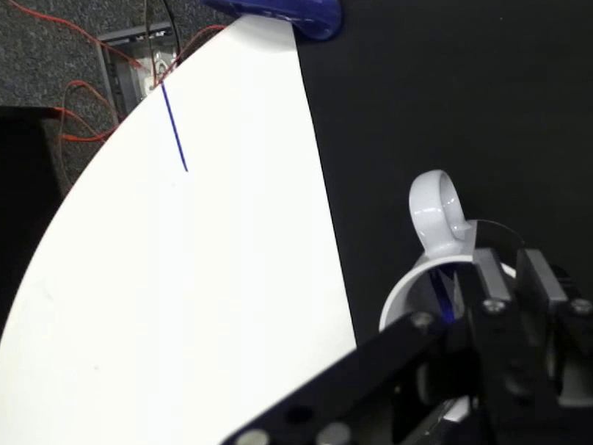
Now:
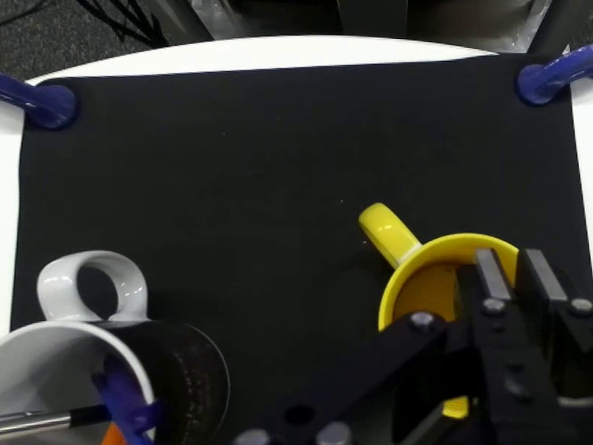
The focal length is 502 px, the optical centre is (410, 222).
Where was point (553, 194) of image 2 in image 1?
out of view
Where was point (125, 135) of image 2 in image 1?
[396, 35]
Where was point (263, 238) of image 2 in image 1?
[557, 130]
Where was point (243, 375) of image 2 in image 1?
[551, 264]
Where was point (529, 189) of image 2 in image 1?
out of view
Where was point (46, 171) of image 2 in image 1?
[328, 85]
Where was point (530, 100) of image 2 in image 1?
out of view
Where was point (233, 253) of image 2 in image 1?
[527, 150]
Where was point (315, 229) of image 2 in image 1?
out of view
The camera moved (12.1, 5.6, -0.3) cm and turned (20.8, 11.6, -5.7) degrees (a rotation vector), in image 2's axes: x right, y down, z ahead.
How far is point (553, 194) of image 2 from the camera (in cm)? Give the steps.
Match in image 1: out of view, so can't triangulate
Depth by eye ≈ 33.6 cm
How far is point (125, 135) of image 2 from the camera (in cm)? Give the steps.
Match in image 1: (396, 35)
Lens distortion: small
Without the rotation = (396, 35) rotated by (-20.8, -11.6, 5.7) degrees = (305, 218)
Disparity in x = 305 - 125 = 180 px
Pixels from centre = 305 - 410 = -105 px
Depth = (focal length × move right - pixels from centre × move ahead) / disparity = (502 × 12.1 - (-105) × (-0.3)) / 180 = (6074.2 - 31.5) / 180 = 6042.7 / 180 = 33.6 cm
